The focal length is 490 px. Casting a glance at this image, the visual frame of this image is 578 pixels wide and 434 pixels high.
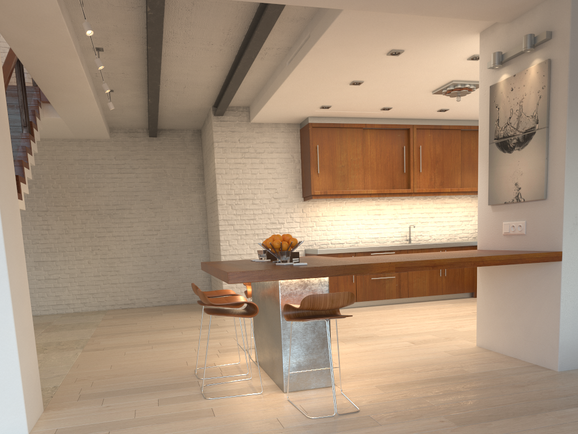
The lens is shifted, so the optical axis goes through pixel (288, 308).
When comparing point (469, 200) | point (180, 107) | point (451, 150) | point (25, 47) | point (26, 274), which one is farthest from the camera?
point (469, 200)

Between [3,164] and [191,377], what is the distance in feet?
6.66

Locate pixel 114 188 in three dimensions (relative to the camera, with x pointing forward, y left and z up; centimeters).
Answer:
(834, 295, 204)

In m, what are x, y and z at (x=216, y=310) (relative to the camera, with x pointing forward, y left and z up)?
(3.58, 0.53, -0.01)

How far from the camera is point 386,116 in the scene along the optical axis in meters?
7.26

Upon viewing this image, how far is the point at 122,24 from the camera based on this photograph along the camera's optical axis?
4352 mm

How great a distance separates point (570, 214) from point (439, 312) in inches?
125

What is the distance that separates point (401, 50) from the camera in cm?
465

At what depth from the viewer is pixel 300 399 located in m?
3.40

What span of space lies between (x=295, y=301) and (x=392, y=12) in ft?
7.53

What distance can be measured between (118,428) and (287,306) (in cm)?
130

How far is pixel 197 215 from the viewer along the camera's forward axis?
877 cm

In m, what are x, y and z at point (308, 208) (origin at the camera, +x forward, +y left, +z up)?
(7.69, -0.30, 1.57)

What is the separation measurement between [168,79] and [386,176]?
3462 mm

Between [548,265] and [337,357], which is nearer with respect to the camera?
[548,265]

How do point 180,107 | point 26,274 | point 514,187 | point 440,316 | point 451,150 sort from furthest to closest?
1. point 451,150
2. point 180,107
3. point 440,316
4. point 514,187
5. point 26,274

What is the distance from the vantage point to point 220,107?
6683 mm

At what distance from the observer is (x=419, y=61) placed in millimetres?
4998

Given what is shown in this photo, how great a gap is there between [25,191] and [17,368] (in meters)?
3.15

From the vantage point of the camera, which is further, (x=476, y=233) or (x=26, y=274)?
(x=476, y=233)

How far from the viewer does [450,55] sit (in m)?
4.86

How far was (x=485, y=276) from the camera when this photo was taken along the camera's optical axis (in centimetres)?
452
